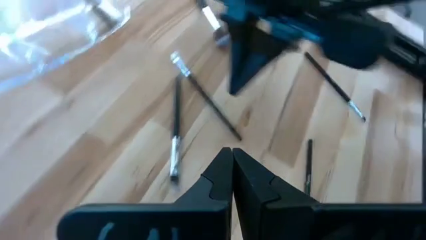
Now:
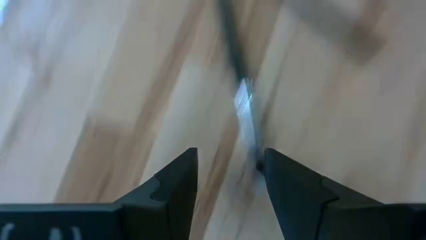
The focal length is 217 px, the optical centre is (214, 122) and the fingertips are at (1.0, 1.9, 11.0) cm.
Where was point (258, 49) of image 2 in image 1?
[187, 125]
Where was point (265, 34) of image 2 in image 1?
[193, 118]
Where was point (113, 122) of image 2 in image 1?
[99, 138]
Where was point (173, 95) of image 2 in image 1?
[138, 134]
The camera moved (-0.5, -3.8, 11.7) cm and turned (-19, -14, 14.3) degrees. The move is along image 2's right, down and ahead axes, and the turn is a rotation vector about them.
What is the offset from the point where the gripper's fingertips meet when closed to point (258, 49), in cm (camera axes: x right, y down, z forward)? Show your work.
Same point in image 1: (187, 125)
Lens distortion: small
Without the rotation = (187, 125) rotated by (19, 14, -14.3) degrees = (232, 51)
Disparity in x = 232 − 258 = -26 px
Pixels from centre = 232 − 214 = 18 px
Depth = (focal length × move right − pixels from centre × move ahead) / disparity = (217 × (-0.5) − 18 × 11.7) / (-26) = (-108.5 − 210.6) / (-26) = -319.1 / (-26) = 12.3 cm
Right of the camera = (x − centre x) × depth / focal length = (258 − 214) × 12.3 / 217 = 2.5 cm
Down from the camera = (y − centre y) × depth / focal length = (49 − 122) × 12.3 / 217 = -4.1 cm
Offset = (right, down, depth) − fingertips = (2.5, -4.1, 12.3) − (1.0, 1.9, 11.0) = (1.5, -6.0, 1.3) cm
Between the fingers? no
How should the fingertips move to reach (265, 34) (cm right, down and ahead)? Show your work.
Same point in image 1: (193, 118)
Lens distortion: small
Without the rotation = (193, 118) rotated by (19, 14, -14.3) degrees = (237, 42)
Disparity in x = 237 − 265 = -28 px
Pixels from centre = 237 − 214 = 23 px
Depth = (focal length × move right − pixels from centre × move ahead) / disparity = (217 × (-0.5) − 23 × 11.7) / (-28) = (-108.5 − 269.1) / (-28) = -377.6 / (-28) = 13.5 cm
Right of the camera = (x − centre x) × depth / focal length = (265 − 214) × 13.5 / 217 = 3.2 cm
Down from the camera = (y − centre y) × depth / focal length = (34 − 122) × 13.5 / 217 = -5.5 cm
Offset = (right, down, depth) − fingertips = (3.2, -5.5, 13.5) − (1.0, 1.9, 11.0) = (2.2, -7.4, 2.5) cm
Between the fingers? no
